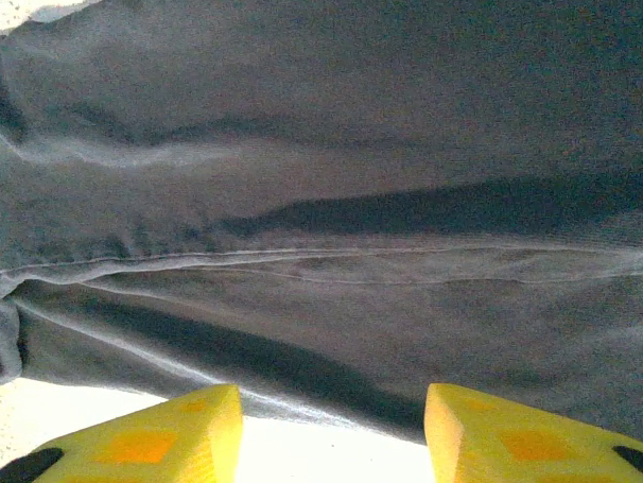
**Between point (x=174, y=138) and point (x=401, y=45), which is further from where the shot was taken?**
point (x=174, y=138)

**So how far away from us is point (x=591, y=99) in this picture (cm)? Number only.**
13.8

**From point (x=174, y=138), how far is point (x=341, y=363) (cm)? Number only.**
13.8

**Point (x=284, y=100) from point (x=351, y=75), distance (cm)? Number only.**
3.1

